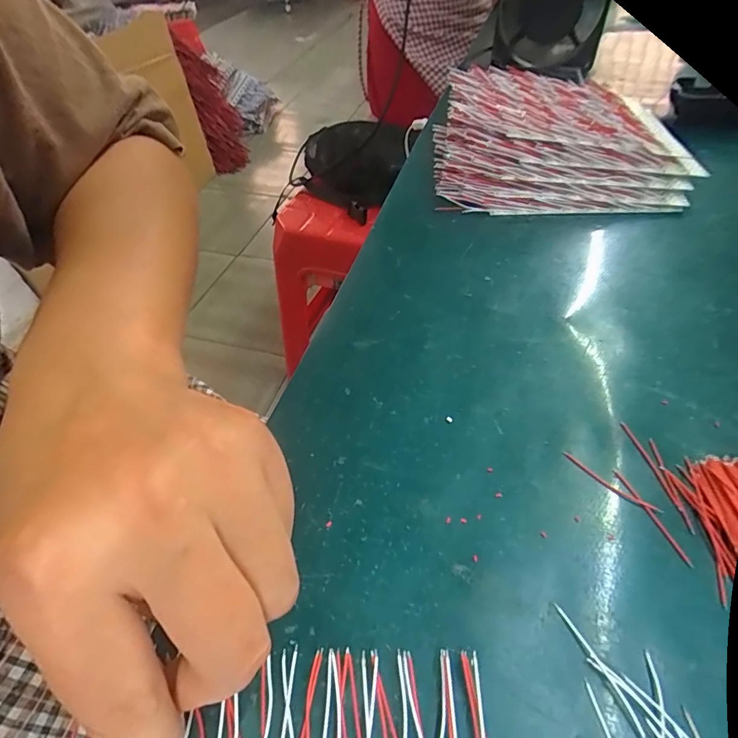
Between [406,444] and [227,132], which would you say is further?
[227,132]

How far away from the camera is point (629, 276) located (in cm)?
29.3

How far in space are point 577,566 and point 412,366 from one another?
0.124 m

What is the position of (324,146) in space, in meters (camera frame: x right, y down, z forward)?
(-0.084, -0.416, 0.840)

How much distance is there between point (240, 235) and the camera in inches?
71.32

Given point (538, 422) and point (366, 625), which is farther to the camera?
point (538, 422)

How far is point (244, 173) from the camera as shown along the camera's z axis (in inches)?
78.82

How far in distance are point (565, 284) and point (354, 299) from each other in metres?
0.138

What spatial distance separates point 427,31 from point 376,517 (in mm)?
987

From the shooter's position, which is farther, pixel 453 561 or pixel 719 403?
pixel 719 403

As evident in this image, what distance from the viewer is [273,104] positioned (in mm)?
2273

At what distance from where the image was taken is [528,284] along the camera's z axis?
0.294m

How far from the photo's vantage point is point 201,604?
0.370ft

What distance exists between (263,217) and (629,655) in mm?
1862

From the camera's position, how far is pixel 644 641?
161 millimetres

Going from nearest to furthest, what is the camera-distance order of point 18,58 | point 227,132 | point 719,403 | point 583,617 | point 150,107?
point 583,617
point 18,58
point 719,403
point 150,107
point 227,132

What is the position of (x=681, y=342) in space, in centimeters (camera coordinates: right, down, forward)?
(17.6, -1.5, 25.3)

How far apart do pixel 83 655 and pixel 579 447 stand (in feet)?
0.660

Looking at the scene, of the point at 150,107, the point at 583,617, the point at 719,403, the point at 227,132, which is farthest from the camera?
the point at 227,132

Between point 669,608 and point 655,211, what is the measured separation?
0.289m

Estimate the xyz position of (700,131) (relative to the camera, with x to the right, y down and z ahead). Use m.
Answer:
(0.295, -0.212, 0.399)

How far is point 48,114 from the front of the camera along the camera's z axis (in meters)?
0.205

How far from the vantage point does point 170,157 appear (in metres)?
0.267
